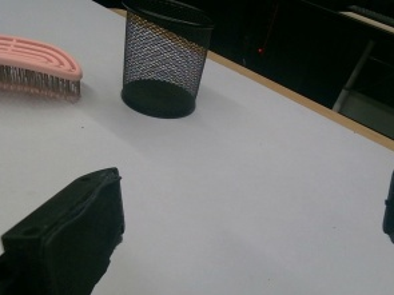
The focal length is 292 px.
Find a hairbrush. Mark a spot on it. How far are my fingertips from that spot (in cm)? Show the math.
Where the fingertips would meet: pixel (251, 177), depth ≈ 11.2 cm
Hairbrush: pixel (12, 60), depth ≈ 25.3 cm
Ahead = object depth - fingertip depth = 25.3 - 11.2 = 14.1 cm
Right of the fingertips ≈ -19.9 cm
Down from the fingertips ≈ -9.4 cm
Total distance = √(ahead² + right² + down²) = √(14.1² + (-19.9)² + (-9.4)²) = 26.1 cm
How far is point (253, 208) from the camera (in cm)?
23.0
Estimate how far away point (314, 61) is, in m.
1.668
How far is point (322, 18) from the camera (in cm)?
102.8
